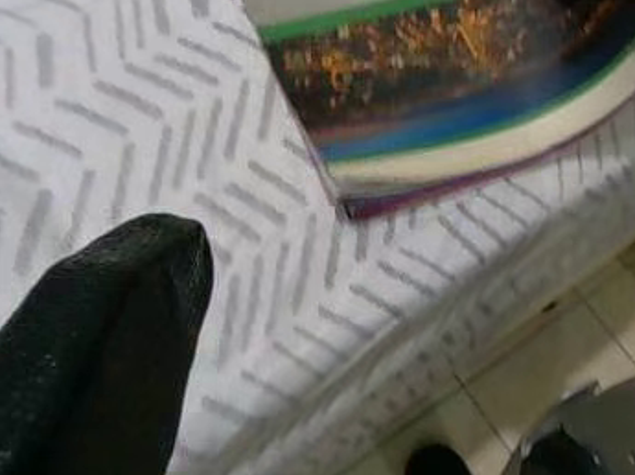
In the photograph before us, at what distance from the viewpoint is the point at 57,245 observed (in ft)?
0.964

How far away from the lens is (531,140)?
0.345 meters

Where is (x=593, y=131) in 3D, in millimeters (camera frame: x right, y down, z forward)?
(137, -52, 355)

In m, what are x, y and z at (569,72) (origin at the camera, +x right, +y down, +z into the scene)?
(0.128, -0.083, 0.361)

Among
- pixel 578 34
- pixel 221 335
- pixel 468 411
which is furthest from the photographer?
pixel 468 411

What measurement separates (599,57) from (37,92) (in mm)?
268

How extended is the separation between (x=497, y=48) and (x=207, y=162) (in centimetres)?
15.6

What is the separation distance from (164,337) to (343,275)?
22.8 centimetres

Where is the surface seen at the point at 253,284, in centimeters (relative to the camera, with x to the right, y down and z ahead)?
(-2.5, 1.8, 30.5)

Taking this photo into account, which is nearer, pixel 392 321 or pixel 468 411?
pixel 392 321

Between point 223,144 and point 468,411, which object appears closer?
point 223,144

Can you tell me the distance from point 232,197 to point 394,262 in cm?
7.3

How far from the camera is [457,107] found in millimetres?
344

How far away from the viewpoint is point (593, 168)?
0.353 meters

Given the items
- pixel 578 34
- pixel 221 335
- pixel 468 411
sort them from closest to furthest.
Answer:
pixel 221 335, pixel 578 34, pixel 468 411

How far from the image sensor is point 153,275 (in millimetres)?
83

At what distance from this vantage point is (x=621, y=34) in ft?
1.228

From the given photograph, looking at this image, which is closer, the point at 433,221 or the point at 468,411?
the point at 433,221

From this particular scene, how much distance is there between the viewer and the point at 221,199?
1.022 feet

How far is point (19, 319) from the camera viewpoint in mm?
73

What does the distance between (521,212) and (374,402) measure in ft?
0.431

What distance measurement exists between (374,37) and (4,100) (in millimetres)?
164

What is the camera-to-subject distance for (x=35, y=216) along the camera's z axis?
29.6 cm
